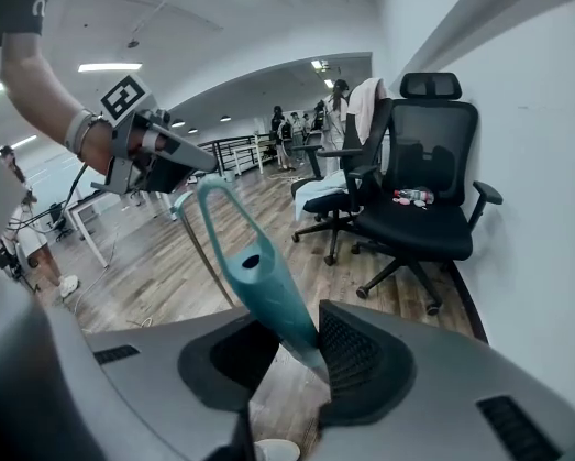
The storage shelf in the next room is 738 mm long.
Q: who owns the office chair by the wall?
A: Can't tell who owns the chair from a photo.
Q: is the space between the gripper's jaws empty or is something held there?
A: something held there
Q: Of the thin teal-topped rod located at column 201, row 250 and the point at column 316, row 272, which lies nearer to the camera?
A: The thin teal-topped rod located at column 201, row 250.
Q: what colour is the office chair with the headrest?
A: The chair is black.
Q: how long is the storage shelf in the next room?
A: The storage shelf is 738 mm long.
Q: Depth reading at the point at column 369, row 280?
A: 93 cm.
